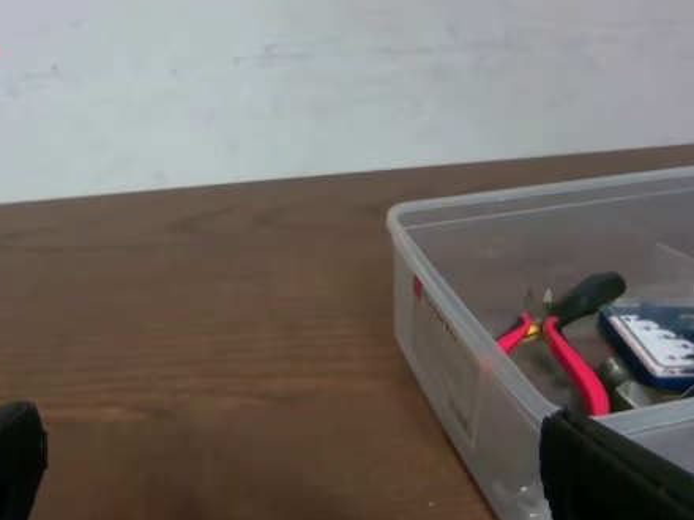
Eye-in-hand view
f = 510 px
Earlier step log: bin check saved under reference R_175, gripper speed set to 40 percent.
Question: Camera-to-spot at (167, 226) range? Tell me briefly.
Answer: Roughly 51.1 centimeters.

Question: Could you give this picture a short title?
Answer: Tool bin on a wooden table

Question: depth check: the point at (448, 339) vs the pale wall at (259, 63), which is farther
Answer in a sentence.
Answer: The pale wall is more distant.

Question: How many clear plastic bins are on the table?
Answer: There is one clear plastic bin.

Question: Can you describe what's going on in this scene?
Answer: A clear plastic bin sits on the right side of a brown wooden surface, with a pale wall behind it. Inside the bin are red-handled pliers, something with a dark handle, a blue case with a white label and some metal items. Dark gripper fingers show at the lower edges of the view.

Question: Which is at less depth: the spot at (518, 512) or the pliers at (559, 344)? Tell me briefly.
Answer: Closer: the spot at (518, 512)

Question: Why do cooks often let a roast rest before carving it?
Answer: Resting helps the meat hold on to more of its juices when it is cut.

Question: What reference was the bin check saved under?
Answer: R_175

